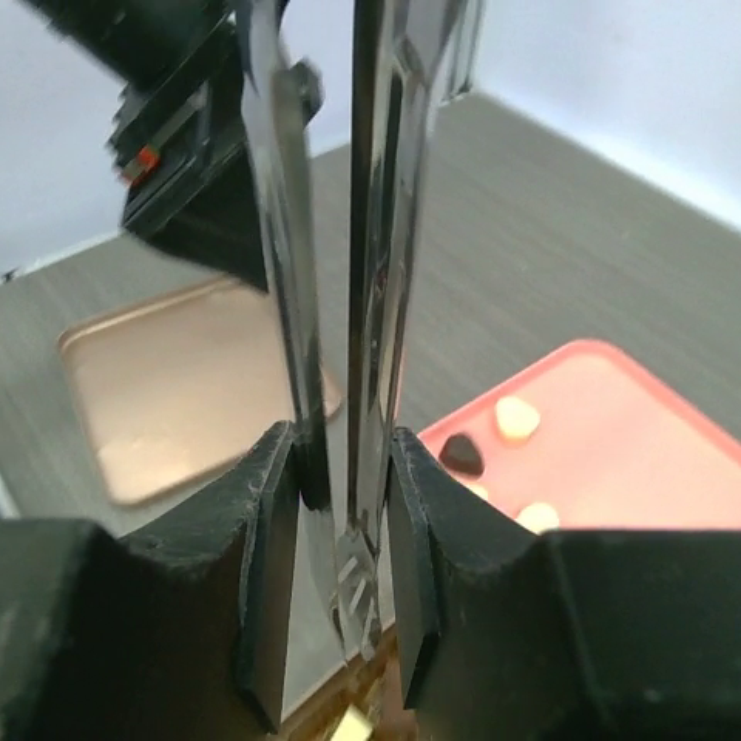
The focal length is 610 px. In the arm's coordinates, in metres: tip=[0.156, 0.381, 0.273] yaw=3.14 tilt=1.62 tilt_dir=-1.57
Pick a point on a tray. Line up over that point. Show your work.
Tray: pixel (178, 374)
Where the gripper would land: (346, 682)
Offset right in the picture: about -0.138 m
Offset up in the picture: about 0.239 m
Picture right, in the arm's axes = (cos(yaw), sin(yaw)) = (cos(3.14), sin(3.14)) = (-1.000, 0.002)
Picture up, in the arm's axes = (-sin(yaw), cos(yaw)) = (-0.002, -1.000)
Move = offset right * picture right + offset up * picture up = -0.138 * (-1.000, 0.002) + 0.239 * (-0.002, -1.000) = (0.138, -0.239) m
New position = tip + move = (0.156, 0.381) + (0.138, -0.239) = (0.294, 0.142) m
Distance to move = sqrt(0.138^2 + (-0.239)^2) = 0.276 m
Already lined up (within 0.02 m)? 0.276 >= 0.02, so no
